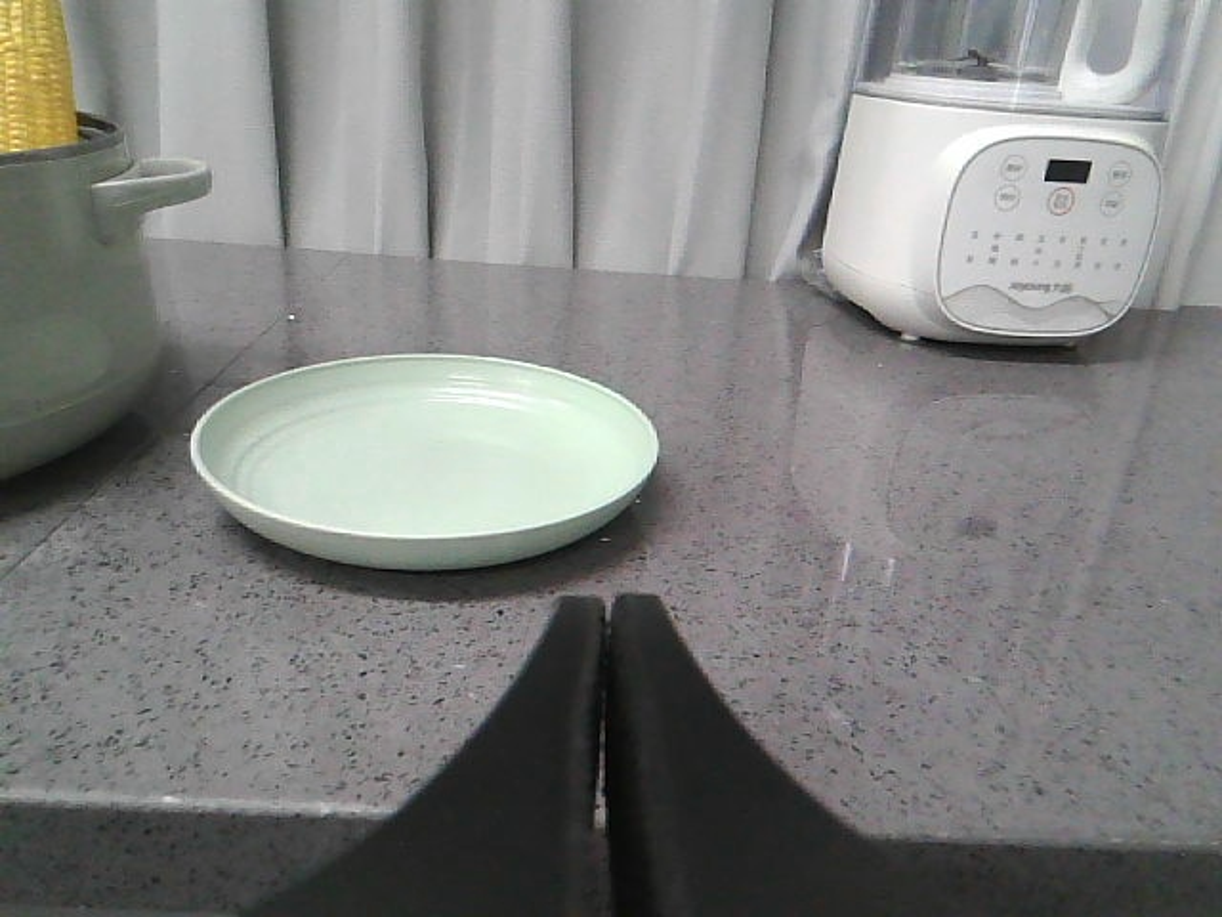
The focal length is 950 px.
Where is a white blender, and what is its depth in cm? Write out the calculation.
Location: (999, 190)
Edge pixels: (845, 139), (1160, 186)
Apparent size = √((1160 − 845)² + (186 − 139)²) = 318 px
Real size ≈ 21.7 cm
Distance = focal length × real size ÷ apparent size = 950 × 21.7 ÷ 318 = 64.8 cm
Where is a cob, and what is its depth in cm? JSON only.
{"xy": [35, 65], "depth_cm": 41.3}
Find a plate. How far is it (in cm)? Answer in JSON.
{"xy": [409, 459], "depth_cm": 43.7}
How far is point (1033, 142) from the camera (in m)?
0.613
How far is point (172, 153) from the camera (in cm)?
80.5
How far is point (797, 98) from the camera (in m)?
0.810
